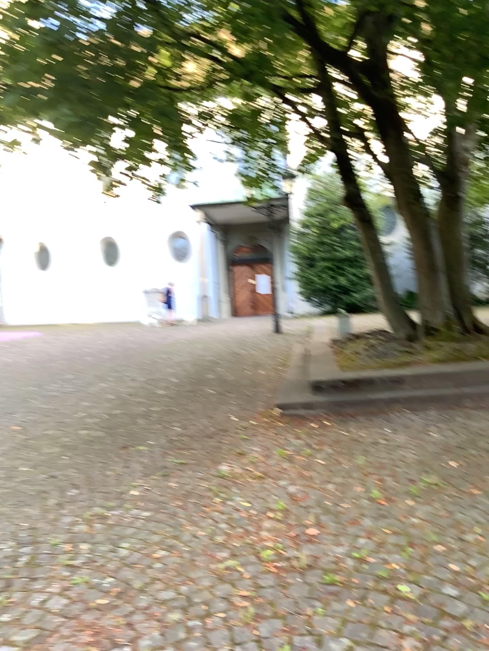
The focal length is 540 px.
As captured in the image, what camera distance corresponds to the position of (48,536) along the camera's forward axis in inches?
116

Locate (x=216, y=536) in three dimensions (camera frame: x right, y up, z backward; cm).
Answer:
(-14, -113, -281)

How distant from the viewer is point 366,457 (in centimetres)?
380

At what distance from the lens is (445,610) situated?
2.02m

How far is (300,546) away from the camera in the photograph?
262cm

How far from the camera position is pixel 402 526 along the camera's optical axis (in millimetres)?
2725

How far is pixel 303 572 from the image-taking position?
2.39 meters

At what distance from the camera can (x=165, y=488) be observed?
11.6ft

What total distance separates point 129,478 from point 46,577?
1233mm

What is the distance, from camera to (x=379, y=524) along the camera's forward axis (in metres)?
2.78

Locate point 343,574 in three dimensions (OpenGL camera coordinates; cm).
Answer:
(43, -111, -234)

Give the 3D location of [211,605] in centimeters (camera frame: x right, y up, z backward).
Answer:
(-13, -116, -218)

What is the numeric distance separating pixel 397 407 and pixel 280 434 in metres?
1.18

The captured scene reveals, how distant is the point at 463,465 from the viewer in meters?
3.49
